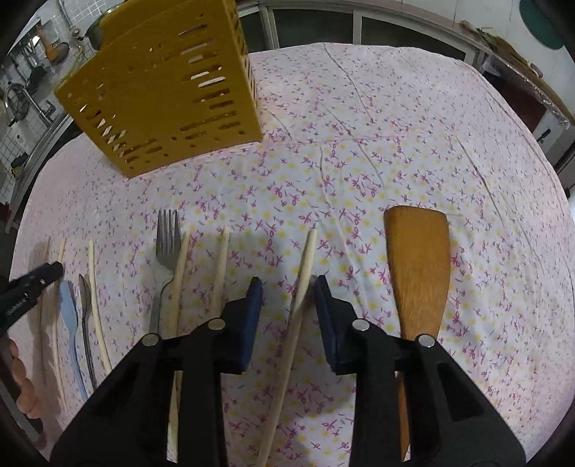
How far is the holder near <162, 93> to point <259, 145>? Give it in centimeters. Around 9.0 cm.
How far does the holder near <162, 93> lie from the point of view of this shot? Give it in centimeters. Somewhere near 11.8 cm.
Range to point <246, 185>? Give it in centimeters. About 15.7 cm from the camera.
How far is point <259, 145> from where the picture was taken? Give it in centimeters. Approximately 17.3 cm.
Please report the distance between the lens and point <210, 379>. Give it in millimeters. That's 48 mm.
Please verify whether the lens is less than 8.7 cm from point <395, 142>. no
